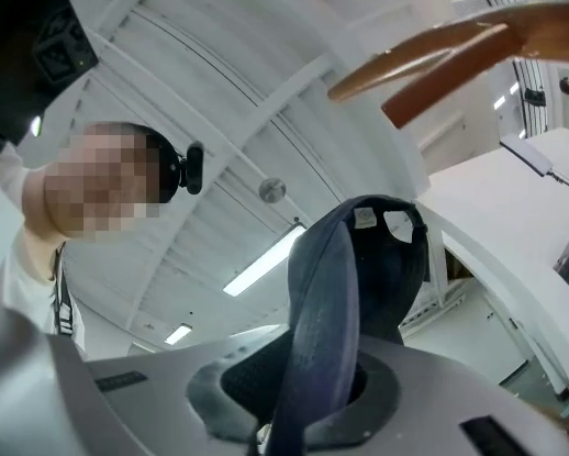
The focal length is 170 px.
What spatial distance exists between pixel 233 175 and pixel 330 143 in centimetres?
95.7

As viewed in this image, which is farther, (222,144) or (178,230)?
(178,230)

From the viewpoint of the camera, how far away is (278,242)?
154.0 centimetres

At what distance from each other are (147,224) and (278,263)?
1672 mm

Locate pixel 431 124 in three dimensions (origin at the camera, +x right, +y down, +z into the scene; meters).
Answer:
(3.794, -2.867, 3.127)

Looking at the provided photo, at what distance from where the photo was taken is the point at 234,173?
5.056ft

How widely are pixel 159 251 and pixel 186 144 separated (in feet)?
4.227

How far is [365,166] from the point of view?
155.1cm

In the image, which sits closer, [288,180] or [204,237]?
[288,180]

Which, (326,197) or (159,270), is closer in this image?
(326,197)

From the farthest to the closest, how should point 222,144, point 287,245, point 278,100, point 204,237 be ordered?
point 204,237
point 287,245
point 222,144
point 278,100

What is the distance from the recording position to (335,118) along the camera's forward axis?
4.379 ft

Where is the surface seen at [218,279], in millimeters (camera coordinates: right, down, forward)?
(-961, 725, 2221)

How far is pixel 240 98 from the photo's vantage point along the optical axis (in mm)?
1230

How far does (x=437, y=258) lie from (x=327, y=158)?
225.2 centimetres

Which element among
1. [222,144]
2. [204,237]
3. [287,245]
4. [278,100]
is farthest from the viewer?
[204,237]

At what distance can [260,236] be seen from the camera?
6.221 ft

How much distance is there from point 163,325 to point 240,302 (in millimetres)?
2167

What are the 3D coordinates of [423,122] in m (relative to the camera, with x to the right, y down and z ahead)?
(3.518, -2.855, 3.142)

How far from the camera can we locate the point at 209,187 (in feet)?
5.057

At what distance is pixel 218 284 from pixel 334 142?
2324 millimetres

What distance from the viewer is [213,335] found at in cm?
306.8

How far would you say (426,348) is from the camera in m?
2.598
